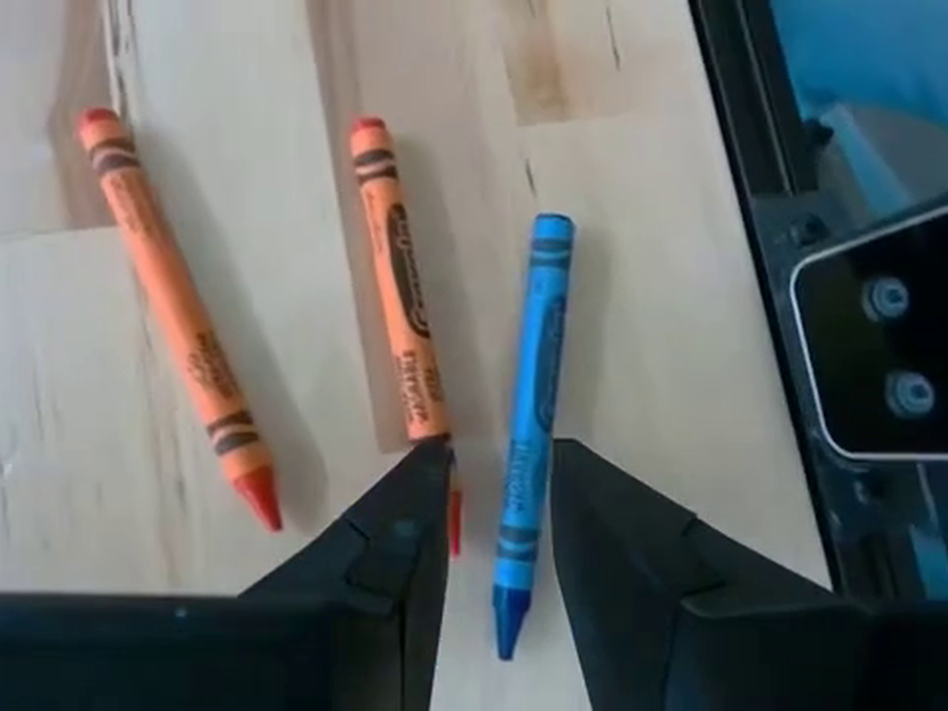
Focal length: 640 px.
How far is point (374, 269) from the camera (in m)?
0.139
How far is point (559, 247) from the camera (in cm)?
13.8
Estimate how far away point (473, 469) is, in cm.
13.6
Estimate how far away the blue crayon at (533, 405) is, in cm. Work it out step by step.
Physical span ~ 9.2 cm
Endpoints: (506, 658), (554, 215)
Apparent span = sqrt((554 - 506)**2 + (658 - 215)**2) = 446 px
Depth = focal length * physical span / apparent span = 640 * 9.2 / 446 = 13.2 cm
